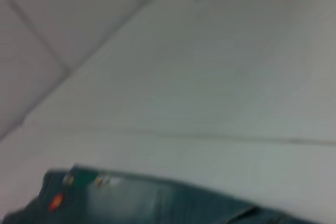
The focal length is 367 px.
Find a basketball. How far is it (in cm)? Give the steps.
Pixel: (56, 201)
Endpoints: (50, 210), (62, 193)
Size in pixels = √((62 - 50)² + (210 - 193)²) = 21 px
Physical size ≈ 3.0 cm
Distance = focal length · physical size / size in pixels = 367 · 3.0 / 21 = 52.4 cm
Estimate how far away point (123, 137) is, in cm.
62.7
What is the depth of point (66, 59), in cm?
95.4
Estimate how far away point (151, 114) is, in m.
0.643
